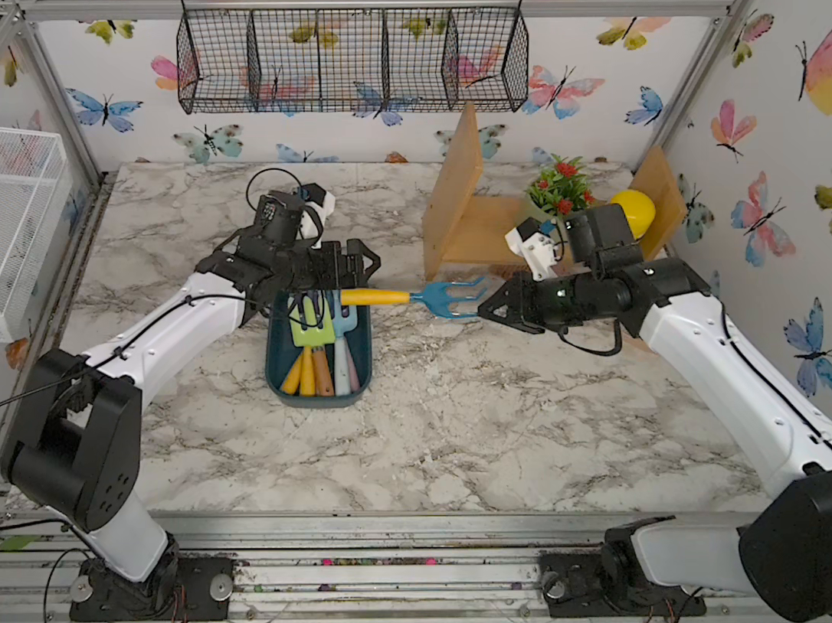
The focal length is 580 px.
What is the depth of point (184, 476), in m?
0.850
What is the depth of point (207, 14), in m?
0.943
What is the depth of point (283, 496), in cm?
83.0
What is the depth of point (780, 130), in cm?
95.0
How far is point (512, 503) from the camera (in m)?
0.826
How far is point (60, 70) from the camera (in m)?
1.069
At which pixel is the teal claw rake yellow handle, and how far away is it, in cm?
(307, 360), 91.9 cm
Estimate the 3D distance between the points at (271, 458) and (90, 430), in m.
0.465
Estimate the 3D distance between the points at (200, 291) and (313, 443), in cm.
39.8
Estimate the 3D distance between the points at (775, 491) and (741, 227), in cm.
66.1
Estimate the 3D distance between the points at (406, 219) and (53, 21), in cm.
73.1
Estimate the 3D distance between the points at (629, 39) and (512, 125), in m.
0.260
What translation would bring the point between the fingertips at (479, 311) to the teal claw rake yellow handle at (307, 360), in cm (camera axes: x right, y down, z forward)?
-24.6, 9.5, 11.9
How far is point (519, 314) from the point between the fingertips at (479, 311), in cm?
11.1
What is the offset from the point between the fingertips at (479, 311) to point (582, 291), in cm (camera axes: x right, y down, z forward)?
8.5, -4.2, -13.7
